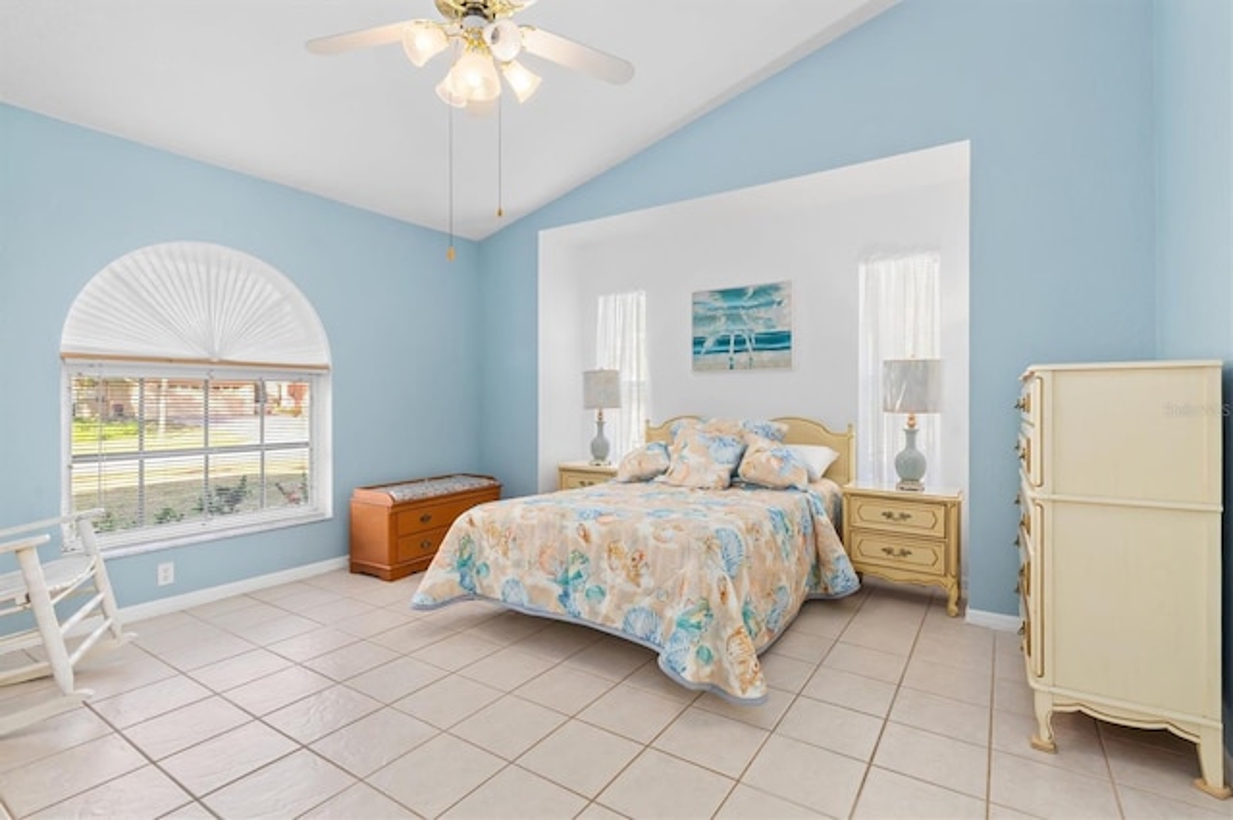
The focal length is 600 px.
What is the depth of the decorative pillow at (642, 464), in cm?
405.9
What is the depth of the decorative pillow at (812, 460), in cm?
394.3
